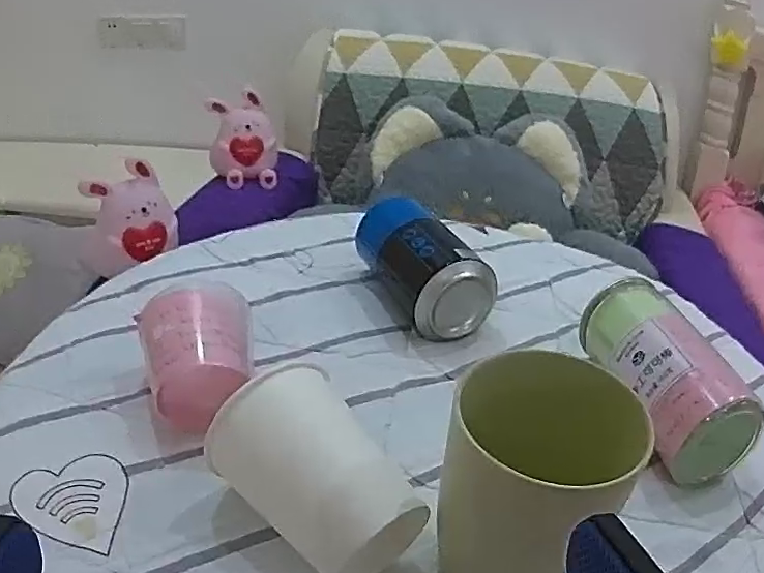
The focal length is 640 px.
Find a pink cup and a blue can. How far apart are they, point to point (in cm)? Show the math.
Pink cup: at (196, 355), depth ≈ 32.9 cm
Blue can: at (423, 267), depth ≈ 41.5 cm
Difference across the image ≈ 14.7 cm
Depth difference = 41.5 − 32.9 = 8.6 cm
Straight-line distance = √(difference across the image² + depth difference²) = √(14.7² + 8.6²) = 17.0 cm
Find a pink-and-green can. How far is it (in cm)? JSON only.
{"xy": [677, 386], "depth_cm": 30.6}
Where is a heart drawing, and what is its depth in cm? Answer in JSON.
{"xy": [71, 500], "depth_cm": 30.4}
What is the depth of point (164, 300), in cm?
35.8
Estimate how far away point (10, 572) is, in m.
0.096
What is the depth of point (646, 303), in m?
0.362
